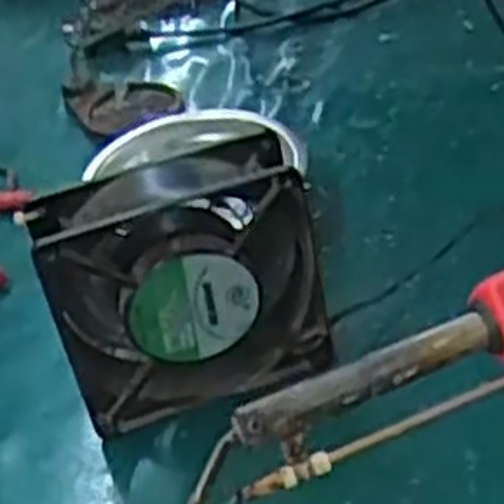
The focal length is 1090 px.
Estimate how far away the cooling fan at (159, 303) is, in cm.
52.0
